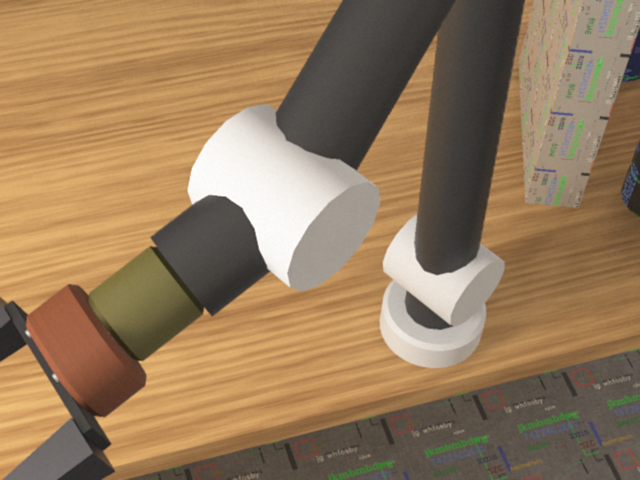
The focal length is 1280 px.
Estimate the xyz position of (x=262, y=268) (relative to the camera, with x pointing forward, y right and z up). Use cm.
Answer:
(67.4, -3.0, -1.5)

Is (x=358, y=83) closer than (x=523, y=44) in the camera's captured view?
Yes

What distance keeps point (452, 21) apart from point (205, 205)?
25.0cm

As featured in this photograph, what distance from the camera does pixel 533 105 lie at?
1263mm

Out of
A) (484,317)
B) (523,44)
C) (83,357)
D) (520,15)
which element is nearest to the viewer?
(83,357)

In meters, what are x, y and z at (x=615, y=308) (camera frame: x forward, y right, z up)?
(1.186, 0.274, -0.063)

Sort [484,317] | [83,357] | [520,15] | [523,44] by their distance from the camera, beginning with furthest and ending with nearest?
[523,44] → [484,317] → [520,15] → [83,357]

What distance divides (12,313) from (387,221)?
0.59 m

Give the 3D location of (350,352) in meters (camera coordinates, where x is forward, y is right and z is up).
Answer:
(1.137, 0.027, -0.100)

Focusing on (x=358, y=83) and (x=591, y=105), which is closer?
(x=358, y=83)

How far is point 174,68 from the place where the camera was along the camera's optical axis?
53.13 inches

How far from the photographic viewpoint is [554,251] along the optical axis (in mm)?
1224

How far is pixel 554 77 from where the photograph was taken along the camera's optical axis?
1161 mm

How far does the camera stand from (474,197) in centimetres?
97.1

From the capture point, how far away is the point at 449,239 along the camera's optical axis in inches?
39.84

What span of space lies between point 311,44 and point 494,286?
414 millimetres

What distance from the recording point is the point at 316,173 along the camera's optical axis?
2.153 ft

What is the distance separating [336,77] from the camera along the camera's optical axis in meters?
0.67

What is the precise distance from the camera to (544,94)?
1206 mm

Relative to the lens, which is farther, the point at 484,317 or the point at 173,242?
the point at 484,317

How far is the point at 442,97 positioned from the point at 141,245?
0.41 meters

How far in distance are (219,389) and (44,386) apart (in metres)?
0.15

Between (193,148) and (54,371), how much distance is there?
648 millimetres
